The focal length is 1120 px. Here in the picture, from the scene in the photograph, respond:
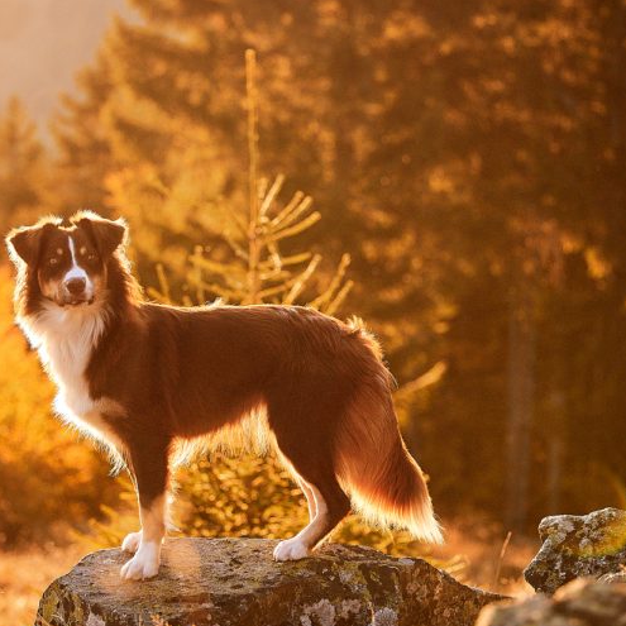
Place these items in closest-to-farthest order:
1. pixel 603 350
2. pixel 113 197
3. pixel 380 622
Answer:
pixel 380 622 < pixel 603 350 < pixel 113 197

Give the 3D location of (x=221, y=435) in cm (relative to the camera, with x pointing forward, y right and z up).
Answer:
(598, -49, -66)

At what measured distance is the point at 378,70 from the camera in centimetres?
2221

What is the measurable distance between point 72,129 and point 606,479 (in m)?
25.1

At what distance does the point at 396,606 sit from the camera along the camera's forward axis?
18.5ft

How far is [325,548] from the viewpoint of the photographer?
6.10 m

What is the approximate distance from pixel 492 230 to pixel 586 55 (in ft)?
13.1

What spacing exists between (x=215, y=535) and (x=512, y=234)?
55.8ft

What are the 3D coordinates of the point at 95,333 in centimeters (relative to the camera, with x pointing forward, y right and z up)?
(557, -109, -10)

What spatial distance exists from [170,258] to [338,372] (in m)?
12.6

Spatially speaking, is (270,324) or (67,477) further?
(67,477)

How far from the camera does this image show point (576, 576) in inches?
222

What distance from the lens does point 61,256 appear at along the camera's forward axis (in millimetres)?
5585

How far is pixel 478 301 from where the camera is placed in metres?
26.8

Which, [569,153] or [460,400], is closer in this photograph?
[569,153]

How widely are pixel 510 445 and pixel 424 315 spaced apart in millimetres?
4561

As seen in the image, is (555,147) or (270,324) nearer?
(270,324)

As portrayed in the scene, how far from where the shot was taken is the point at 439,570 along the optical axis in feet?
19.4

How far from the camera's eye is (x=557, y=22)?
75.8 ft

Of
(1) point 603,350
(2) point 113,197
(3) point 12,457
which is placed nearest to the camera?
(1) point 603,350

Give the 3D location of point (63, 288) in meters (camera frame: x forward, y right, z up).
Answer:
(5.43, -1.22, 0.12)

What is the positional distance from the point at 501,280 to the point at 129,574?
65.7 feet

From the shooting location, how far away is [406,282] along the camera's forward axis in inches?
874
